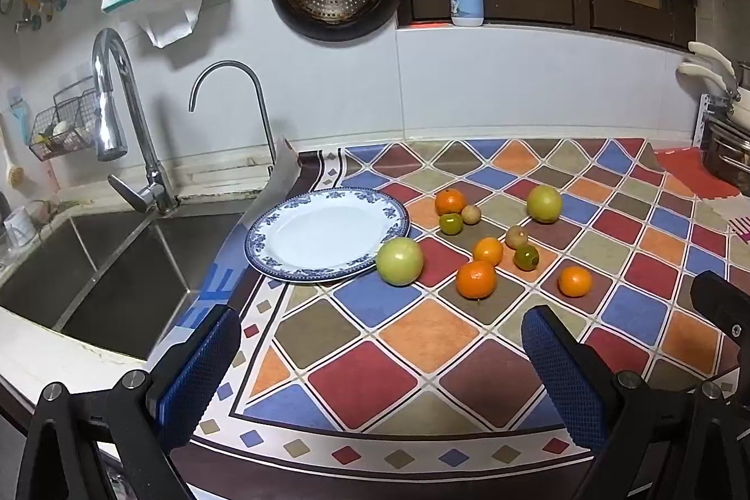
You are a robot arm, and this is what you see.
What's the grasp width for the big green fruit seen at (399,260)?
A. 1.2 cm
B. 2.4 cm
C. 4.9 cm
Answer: C. 4.9 cm
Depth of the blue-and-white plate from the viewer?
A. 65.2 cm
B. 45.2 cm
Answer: B. 45.2 cm
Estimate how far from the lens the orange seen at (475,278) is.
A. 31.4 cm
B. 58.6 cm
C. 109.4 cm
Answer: A. 31.4 cm
